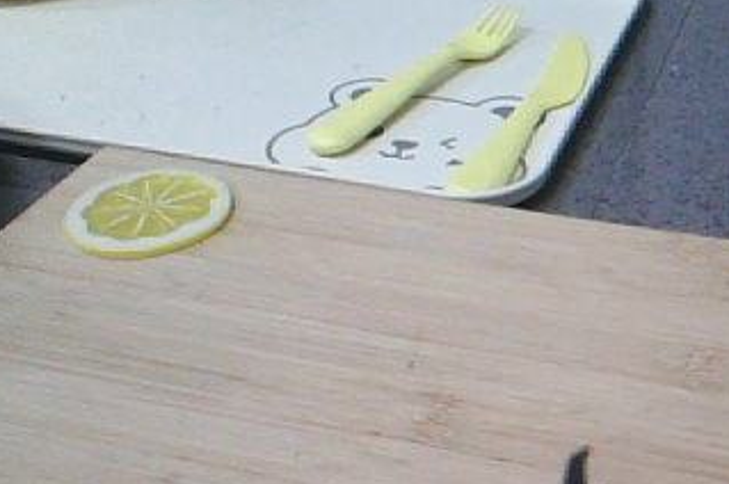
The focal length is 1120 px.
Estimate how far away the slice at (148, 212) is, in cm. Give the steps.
Real size ≈ 5.8 cm
Edges: (64, 227), (231, 199)
Size in the image = sqrt((231 - 64)^2 + (227 - 199)^2) = 169 px
Depth = focal length * real size / size in the image = 1120 * 5.8 / 169 = 38.4 cm
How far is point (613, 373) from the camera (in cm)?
34.4
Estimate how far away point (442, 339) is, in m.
0.357
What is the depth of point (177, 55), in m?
0.561
